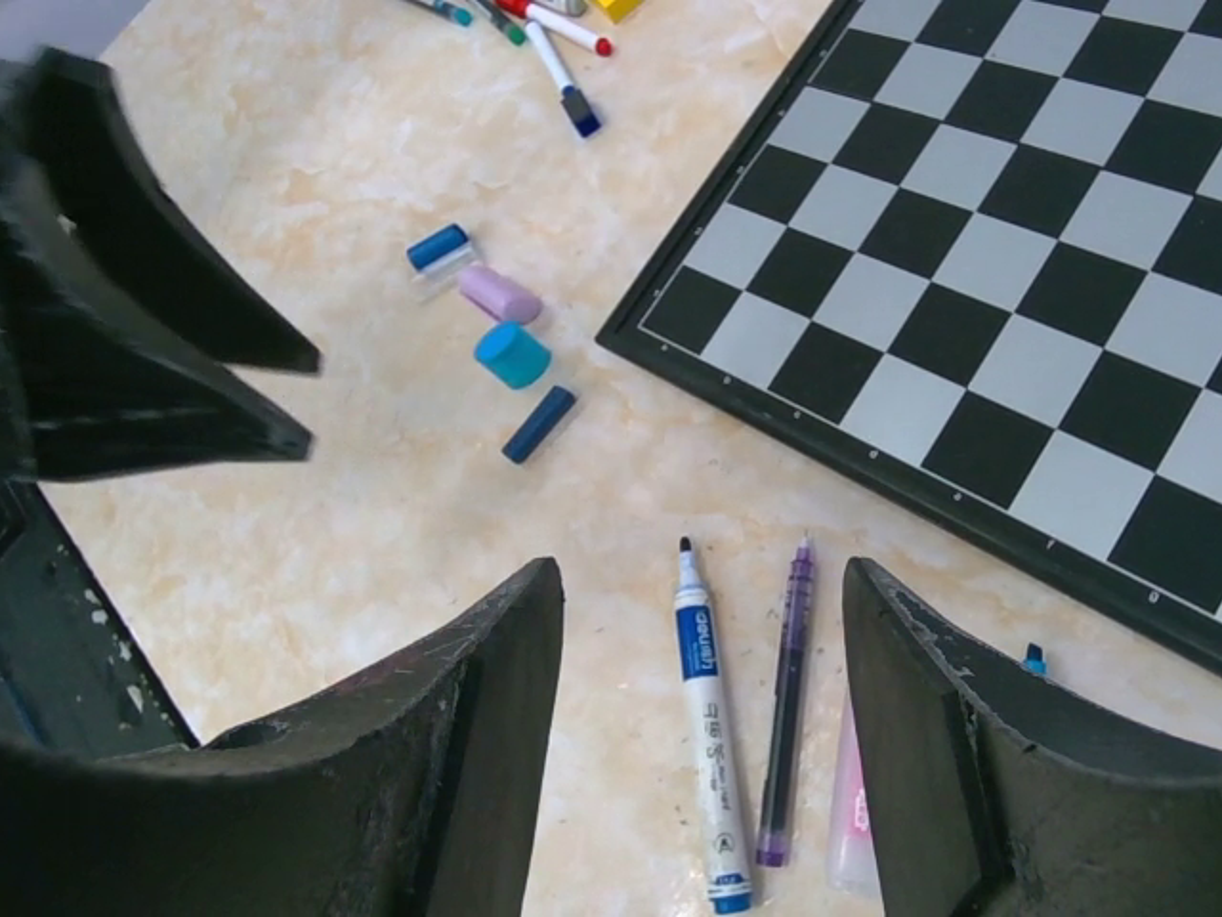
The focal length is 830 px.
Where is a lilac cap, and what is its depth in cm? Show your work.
Position in the image: (491, 291)
Edges: (460, 273), (533, 318)
Apparent span = sqrt((533 - 460)**2 + (318 - 273)**2) = 86 px
True span ~ 4.4 cm
Distance from the camera = focal length * true span / apparent span = 830 * 4.4 / 86 = 42.5 cm
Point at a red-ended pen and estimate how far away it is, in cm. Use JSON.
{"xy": [604, 52], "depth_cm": 46.9}
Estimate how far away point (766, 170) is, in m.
0.38
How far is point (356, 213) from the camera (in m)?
0.49
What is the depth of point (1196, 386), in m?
0.28
